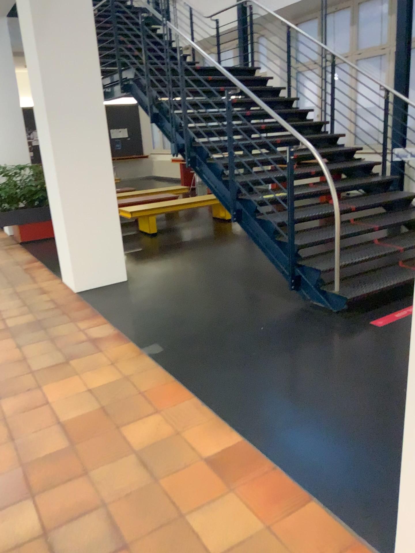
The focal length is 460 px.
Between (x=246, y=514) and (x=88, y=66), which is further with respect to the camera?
(x=88, y=66)

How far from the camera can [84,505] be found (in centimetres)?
197

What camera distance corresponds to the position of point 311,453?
220 centimetres

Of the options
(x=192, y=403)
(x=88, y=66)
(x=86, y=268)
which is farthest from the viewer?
(x=86, y=268)

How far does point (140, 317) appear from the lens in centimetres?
404

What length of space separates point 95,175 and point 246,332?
2.35 m

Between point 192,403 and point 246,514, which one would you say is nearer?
point 246,514

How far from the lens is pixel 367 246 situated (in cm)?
437

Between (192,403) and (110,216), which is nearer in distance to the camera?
(192,403)

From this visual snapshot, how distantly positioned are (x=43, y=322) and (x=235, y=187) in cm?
229

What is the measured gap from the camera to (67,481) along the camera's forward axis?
2.12 metres

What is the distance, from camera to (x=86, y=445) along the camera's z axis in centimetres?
237

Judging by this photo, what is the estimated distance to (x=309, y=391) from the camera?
108 inches

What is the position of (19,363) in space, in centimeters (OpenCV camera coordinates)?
(-136, 67, 334)

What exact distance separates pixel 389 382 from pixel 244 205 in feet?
8.17

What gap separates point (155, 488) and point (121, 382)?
101 centimetres

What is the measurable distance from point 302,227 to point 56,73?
278 centimetres

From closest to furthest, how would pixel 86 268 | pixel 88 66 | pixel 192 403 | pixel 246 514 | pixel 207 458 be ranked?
1. pixel 246 514
2. pixel 207 458
3. pixel 192 403
4. pixel 88 66
5. pixel 86 268

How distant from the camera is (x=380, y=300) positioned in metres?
4.05

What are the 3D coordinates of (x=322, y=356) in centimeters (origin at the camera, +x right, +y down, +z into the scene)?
(79, 59, 314)

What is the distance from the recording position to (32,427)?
2553 mm

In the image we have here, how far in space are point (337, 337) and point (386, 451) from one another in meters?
1.32

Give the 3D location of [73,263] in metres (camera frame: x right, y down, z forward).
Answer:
(-1.39, -0.07, 4.78)
